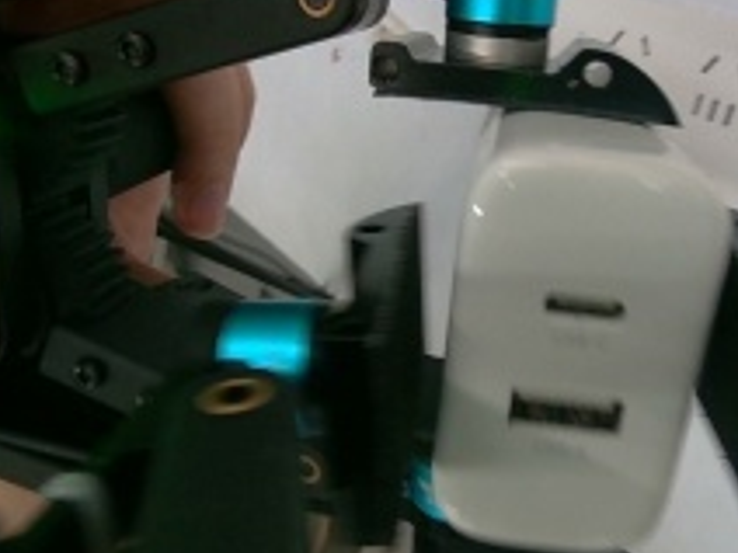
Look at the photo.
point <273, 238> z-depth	54 cm
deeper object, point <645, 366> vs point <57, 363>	Point <57, 363>
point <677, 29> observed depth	25 cm
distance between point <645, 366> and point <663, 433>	1 cm
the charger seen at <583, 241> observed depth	8 cm
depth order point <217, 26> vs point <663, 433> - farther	Point <217, 26>
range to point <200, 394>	7 cm
